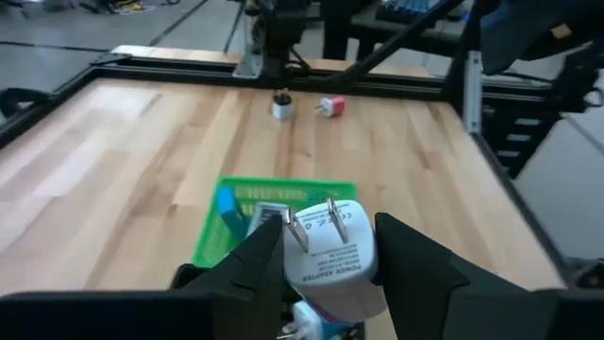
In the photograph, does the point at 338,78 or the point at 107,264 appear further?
the point at 338,78

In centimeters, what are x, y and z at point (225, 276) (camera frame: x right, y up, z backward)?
(-1.7, -2.1, -6.3)

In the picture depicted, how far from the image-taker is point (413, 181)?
43.3 centimetres

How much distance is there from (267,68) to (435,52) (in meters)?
0.464

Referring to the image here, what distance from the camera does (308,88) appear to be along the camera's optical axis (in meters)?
0.615

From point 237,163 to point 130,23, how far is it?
3.922 meters

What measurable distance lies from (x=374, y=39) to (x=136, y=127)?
0.637 metres

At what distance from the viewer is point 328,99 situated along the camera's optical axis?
1.775 feet

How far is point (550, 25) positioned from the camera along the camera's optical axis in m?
0.181

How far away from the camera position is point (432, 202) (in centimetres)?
40.4

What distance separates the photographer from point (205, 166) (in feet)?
1.417

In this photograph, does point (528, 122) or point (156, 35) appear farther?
point (156, 35)

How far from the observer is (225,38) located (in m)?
3.253

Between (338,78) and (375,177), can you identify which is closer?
(375,177)

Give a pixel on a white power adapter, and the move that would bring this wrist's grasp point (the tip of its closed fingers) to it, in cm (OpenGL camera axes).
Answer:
(325, 247), offset (-0.4, -0.4, 1.6)

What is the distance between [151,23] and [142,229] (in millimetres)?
3937

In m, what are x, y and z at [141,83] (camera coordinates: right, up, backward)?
(-0.326, 0.178, -0.604)

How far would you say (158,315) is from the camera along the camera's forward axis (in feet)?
0.117
